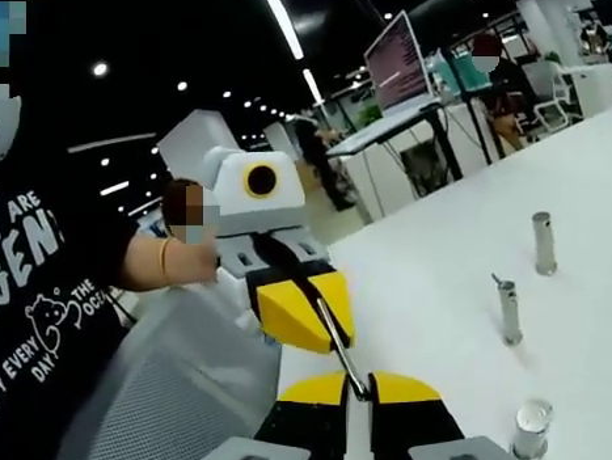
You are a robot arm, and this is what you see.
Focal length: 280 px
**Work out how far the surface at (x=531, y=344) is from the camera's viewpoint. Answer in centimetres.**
15.4

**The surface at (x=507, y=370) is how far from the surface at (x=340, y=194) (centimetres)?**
353.4

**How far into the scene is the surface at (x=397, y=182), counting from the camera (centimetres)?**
197.3

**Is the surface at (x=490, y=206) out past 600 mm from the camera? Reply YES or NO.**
NO.

